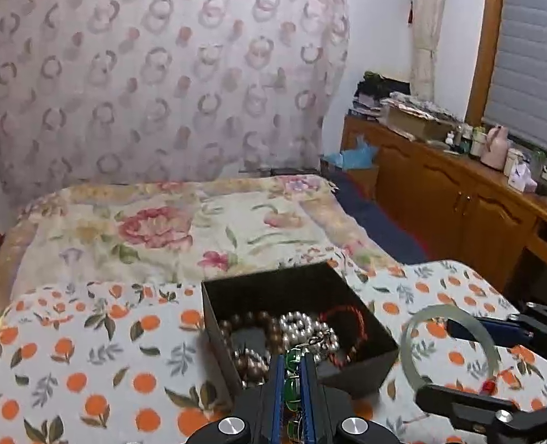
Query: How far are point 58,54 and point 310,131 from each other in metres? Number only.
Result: 1.71
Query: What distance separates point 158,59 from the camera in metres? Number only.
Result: 1.66
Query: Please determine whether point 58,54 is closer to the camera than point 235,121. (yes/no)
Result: Yes
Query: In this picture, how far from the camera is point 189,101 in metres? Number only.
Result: 1.85
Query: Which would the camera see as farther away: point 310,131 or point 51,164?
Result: point 310,131
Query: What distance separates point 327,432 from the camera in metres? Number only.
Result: 0.07
